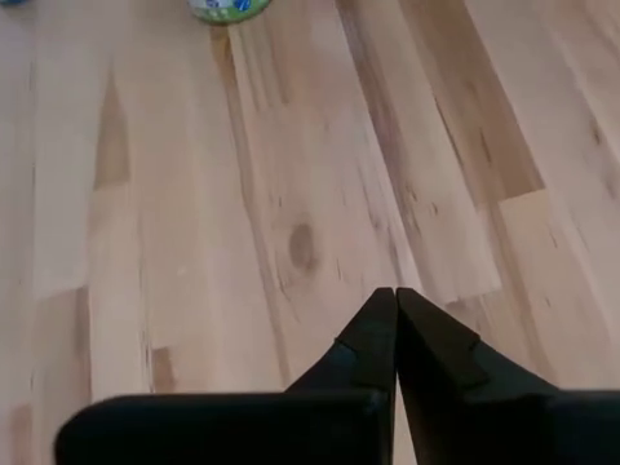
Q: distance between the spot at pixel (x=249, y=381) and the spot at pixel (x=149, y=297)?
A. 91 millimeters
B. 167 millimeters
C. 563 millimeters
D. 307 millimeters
A
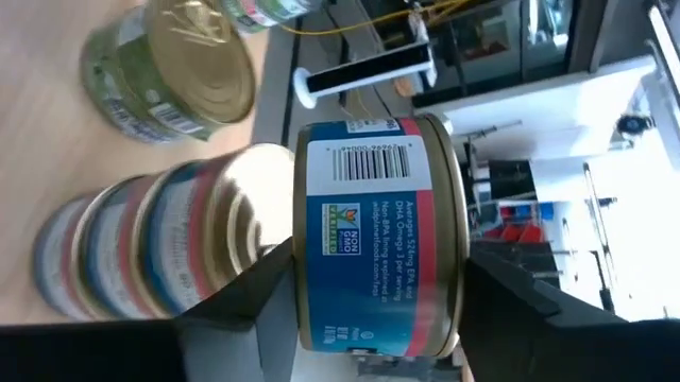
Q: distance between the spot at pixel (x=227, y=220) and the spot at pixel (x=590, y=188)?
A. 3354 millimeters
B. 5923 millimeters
B
